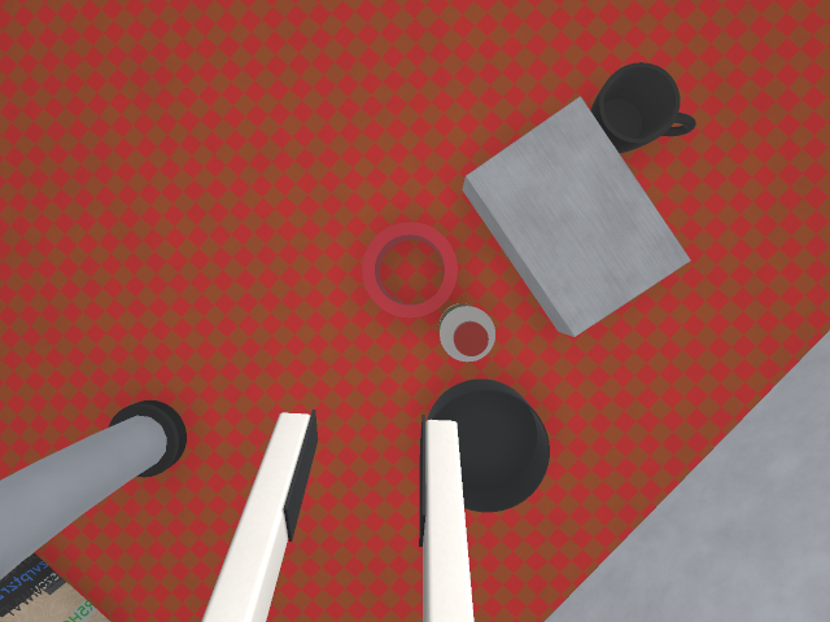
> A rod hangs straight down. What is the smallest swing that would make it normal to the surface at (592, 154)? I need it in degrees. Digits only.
0
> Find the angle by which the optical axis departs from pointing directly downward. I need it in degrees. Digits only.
4
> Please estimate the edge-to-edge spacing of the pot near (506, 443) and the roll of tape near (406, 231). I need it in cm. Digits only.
9.2
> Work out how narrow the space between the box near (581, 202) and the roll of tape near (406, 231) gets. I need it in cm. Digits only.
5.1
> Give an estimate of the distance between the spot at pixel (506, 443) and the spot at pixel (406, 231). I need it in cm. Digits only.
27.5
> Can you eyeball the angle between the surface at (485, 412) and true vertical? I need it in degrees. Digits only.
90
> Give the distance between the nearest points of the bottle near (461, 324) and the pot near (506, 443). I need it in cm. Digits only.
3.8
